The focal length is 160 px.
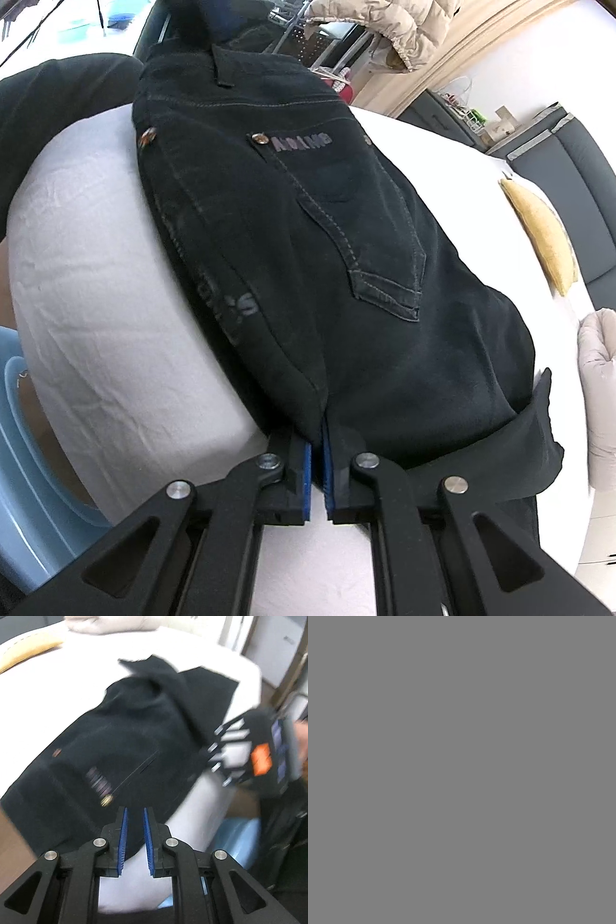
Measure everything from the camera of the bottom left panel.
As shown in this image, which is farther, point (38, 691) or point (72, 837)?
point (38, 691)

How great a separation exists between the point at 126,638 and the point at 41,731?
2.610 ft

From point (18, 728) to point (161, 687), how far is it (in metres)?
0.367

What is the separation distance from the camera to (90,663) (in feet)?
1.501

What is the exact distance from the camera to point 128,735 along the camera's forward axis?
274 millimetres

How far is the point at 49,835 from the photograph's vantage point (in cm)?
18.3

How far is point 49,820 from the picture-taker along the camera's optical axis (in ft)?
0.632

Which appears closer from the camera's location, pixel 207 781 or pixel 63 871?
pixel 63 871

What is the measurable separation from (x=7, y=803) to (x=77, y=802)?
14.3 centimetres

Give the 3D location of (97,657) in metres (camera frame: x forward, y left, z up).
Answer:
(0.490, 0.208, 0.449)

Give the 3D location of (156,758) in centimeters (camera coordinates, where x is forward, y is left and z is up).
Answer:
(26.6, -0.4, 2.0)

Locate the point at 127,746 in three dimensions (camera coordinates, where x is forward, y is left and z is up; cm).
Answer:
(26.4, 4.4, 4.0)

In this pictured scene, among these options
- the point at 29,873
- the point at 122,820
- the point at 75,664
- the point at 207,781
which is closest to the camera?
the point at 29,873

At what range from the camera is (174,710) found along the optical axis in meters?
0.324

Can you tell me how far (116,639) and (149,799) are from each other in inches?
35.15

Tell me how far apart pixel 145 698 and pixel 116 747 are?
150 millimetres

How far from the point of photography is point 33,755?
0.244 metres

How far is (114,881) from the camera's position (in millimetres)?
189

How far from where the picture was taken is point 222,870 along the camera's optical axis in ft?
0.190

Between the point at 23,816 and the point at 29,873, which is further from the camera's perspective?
the point at 23,816

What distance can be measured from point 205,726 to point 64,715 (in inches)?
12.35

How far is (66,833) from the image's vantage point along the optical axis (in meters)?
0.191

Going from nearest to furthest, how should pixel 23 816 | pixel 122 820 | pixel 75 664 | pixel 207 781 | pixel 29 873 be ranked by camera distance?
pixel 29 873, pixel 122 820, pixel 23 816, pixel 207 781, pixel 75 664
